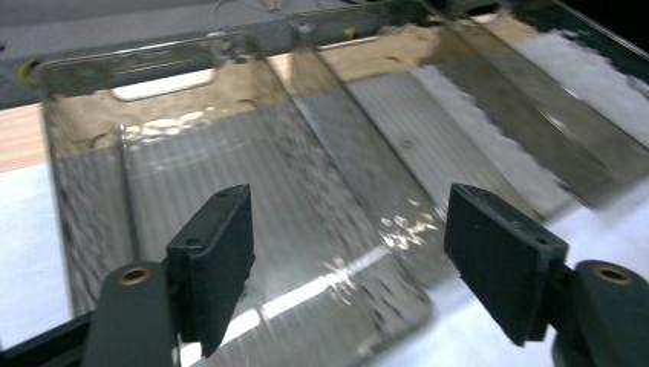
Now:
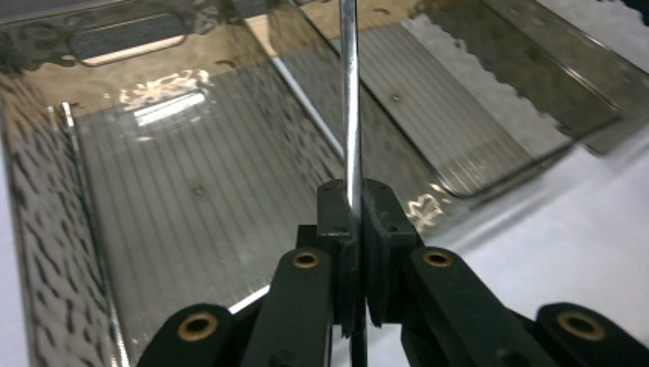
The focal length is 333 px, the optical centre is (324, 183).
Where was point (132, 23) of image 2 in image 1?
[167, 64]
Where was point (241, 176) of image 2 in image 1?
[259, 213]
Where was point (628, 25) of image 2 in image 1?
[617, 87]
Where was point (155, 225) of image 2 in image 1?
hidden
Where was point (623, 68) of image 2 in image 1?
[615, 132]
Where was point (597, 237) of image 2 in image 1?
hidden
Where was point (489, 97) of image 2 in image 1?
[492, 148]
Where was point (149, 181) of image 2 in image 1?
[172, 213]
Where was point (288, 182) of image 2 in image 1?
[304, 221]
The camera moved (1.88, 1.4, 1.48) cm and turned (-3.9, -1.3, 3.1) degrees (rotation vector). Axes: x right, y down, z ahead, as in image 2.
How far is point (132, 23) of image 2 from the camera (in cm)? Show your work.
Same point in image 1: (167, 64)
Lens distortion: small
With the camera's turn undone = (167, 64) rotated by (3.9, 1.3, -3.1) degrees = (165, 48)
Parallax in x = 165 - 132 = 33 px
Pixels from centre = 165 - 324 = -159 px
Depth = (focal length · move right - pixels from centre · move ahead) / parallax = (333 · 1.88 - (-159) · 1.48) / 33 = (626.04 - (-235.32)) / 33 = 861.36 / 33 = 26.1 cm
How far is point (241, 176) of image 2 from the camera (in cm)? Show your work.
Same point in image 1: (259, 213)
Lens distortion: small
With the camera's turn undone = (259, 213) rotated by (3.9, 1.3, -3.1) degrees = (268, 193)
Parallax in x = 268 - 241 = 27 px
Pixels from centre = 268 - 324 = -56 px
Depth = (focal length · move right - pixels from centre · move ahead) / parallax = (333 · 1.88 - (-56) · 1.48) / 27 = (626.04 - (-82.88)) / 27 = 708.92 / 27 = 26.3 cm
